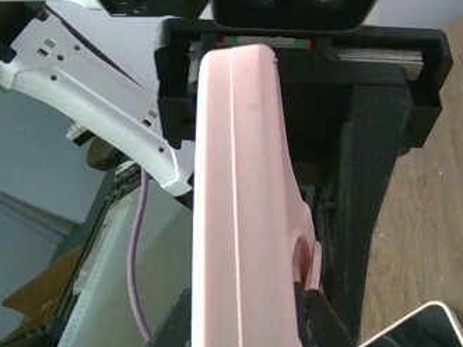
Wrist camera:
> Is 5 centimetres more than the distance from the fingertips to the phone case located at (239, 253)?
yes
